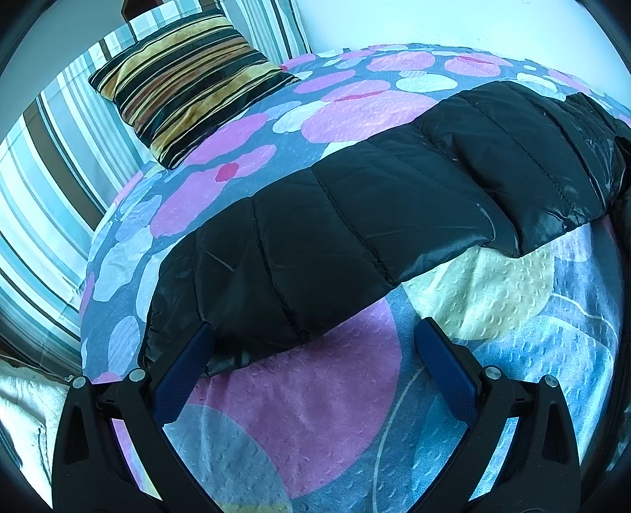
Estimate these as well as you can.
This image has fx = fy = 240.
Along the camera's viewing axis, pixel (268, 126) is 0.320 meters out.
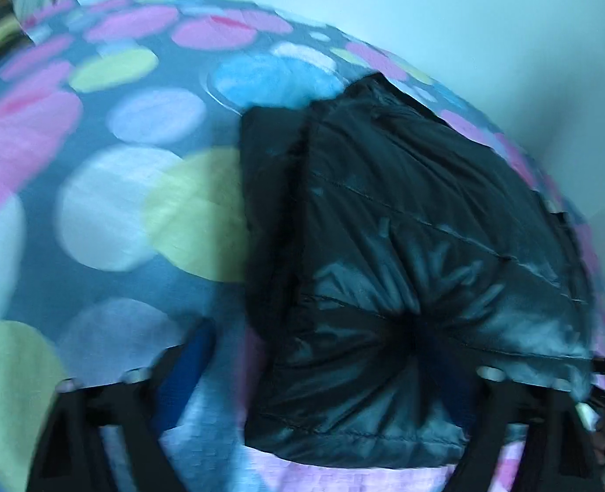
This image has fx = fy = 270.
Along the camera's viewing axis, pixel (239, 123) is 0.187 meters out.
